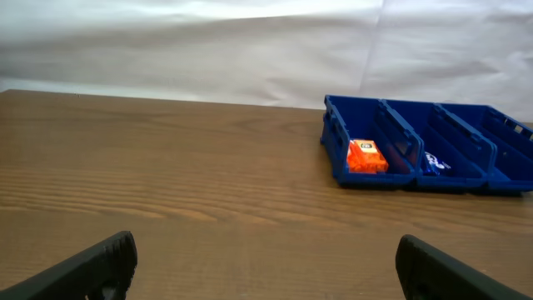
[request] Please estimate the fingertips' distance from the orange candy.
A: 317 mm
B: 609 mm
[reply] A
